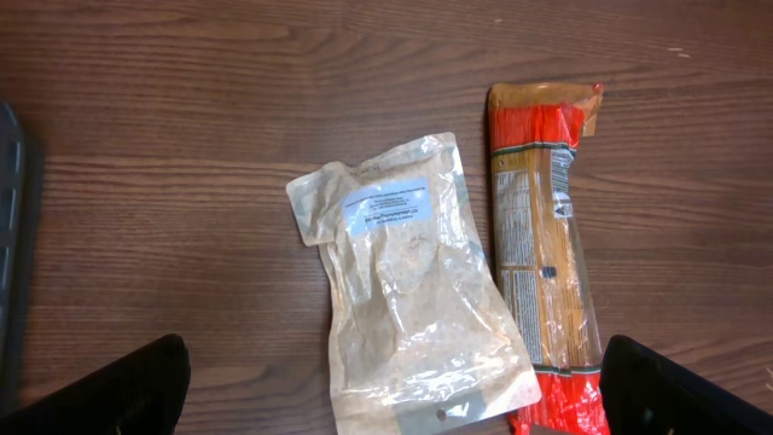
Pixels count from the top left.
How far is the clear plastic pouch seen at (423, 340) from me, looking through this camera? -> 29.5cm.
